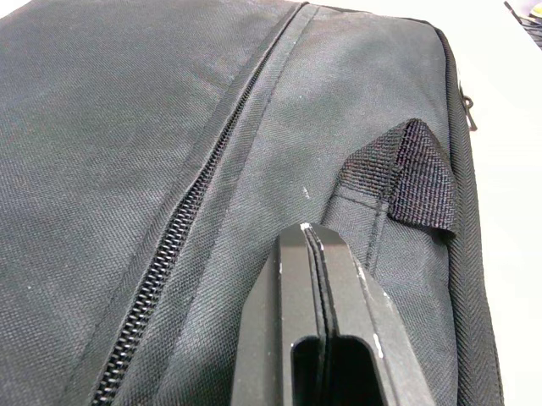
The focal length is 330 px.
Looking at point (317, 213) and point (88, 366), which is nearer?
point (88, 366)

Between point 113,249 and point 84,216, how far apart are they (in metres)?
0.017

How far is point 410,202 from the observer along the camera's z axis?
0.114 m

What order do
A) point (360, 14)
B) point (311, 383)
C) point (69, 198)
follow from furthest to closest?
1. point (360, 14)
2. point (69, 198)
3. point (311, 383)

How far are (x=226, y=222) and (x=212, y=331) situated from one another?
0.031m

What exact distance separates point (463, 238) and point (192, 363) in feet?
0.314

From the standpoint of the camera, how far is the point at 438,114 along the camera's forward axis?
16.2 cm

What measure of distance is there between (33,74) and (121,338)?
13.2 cm

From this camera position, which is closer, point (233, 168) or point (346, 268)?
point (346, 268)

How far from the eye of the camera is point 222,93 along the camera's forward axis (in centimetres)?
13.3

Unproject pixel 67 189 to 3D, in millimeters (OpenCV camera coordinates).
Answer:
(-63, -4, 102)

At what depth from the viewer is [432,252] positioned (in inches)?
4.31

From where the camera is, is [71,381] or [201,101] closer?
[71,381]

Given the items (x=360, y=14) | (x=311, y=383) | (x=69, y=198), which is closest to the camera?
(x=311, y=383)

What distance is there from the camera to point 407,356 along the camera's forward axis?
0.057 meters

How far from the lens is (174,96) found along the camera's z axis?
0.131m

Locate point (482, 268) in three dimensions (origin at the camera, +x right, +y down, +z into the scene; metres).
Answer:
(0.070, 0.022, 0.109)

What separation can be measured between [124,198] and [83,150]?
3.0 centimetres

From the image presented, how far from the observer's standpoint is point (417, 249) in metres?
0.108

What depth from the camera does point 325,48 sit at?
0.160 m

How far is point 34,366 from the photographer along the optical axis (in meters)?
0.073

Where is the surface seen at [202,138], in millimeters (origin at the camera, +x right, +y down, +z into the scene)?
(-24, -22, 116)

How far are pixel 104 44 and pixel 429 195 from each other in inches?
6.15
